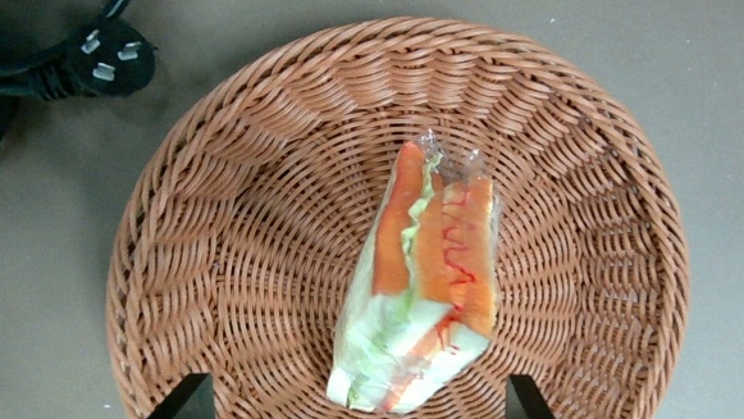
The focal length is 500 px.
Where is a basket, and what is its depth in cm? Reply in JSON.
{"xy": [242, 230], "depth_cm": 26.7}
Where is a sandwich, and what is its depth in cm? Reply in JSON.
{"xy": [419, 279], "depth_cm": 17.2}
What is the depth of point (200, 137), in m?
0.21
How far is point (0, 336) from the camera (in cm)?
27.1
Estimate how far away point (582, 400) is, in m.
0.29
